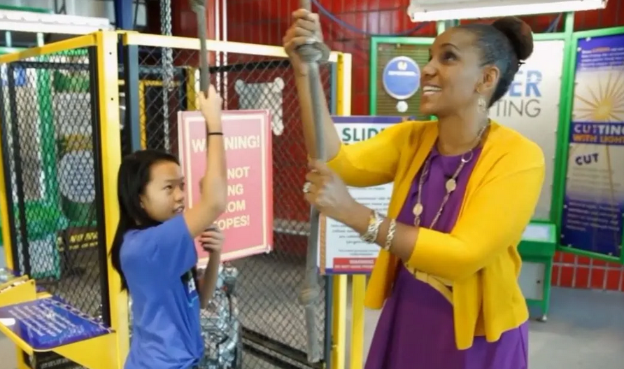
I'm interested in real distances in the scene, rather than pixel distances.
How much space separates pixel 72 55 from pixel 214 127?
1450 mm

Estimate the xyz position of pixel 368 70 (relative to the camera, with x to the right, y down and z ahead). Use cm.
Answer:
(49, -100, 479)

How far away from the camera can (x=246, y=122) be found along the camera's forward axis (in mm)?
2162

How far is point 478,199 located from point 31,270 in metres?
2.36

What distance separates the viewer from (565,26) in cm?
387

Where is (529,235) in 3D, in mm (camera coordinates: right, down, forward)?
(1528, 358, 3830)

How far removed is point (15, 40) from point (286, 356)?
4.33m

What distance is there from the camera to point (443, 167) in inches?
47.7

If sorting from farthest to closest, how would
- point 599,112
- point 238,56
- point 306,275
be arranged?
point 238,56 > point 599,112 > point 306,275

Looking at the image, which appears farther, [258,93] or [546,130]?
[546,130]

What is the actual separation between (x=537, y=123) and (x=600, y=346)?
5.09 ft

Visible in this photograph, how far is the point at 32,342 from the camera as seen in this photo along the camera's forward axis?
5.82ft

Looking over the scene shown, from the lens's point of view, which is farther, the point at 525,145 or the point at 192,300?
the point at 192,300

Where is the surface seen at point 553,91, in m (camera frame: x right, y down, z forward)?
(1.71, -0.66, 3.87)

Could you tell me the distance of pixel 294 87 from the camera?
14.1 ft

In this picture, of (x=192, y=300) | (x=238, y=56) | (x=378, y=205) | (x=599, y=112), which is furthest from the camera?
(x=238, y=56)

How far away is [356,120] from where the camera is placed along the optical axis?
2.30 m

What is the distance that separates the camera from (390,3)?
4695 millimetres

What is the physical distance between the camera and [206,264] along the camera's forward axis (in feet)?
6.76

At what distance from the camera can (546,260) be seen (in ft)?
12.4

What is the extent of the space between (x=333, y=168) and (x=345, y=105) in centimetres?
125

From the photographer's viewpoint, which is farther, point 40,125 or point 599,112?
point 599,112

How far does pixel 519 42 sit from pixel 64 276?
3.75m
